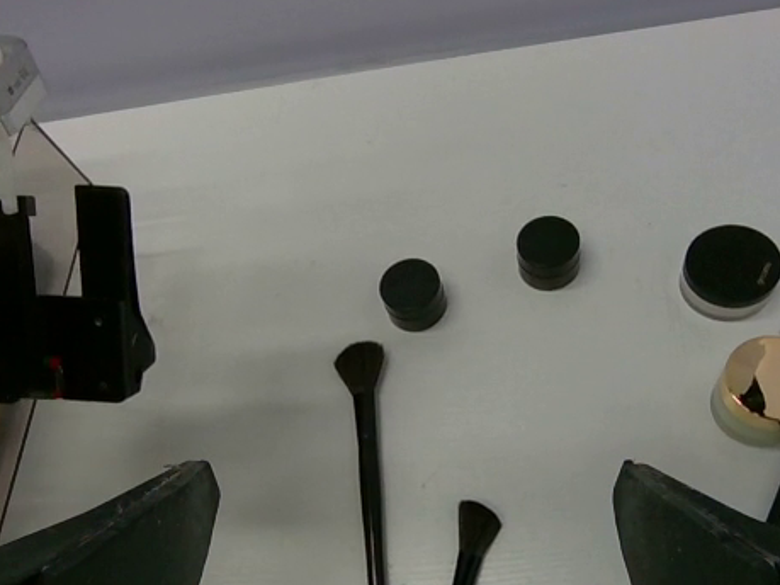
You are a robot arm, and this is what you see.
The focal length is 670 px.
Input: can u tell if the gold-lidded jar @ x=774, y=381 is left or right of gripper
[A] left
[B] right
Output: [B] right
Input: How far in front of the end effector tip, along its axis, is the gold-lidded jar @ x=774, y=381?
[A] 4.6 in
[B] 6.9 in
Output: [B] 6.9 in
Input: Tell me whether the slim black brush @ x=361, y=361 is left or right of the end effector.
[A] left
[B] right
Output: [A] left
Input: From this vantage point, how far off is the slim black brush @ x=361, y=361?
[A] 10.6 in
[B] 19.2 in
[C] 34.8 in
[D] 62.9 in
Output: [B] 19.2 in
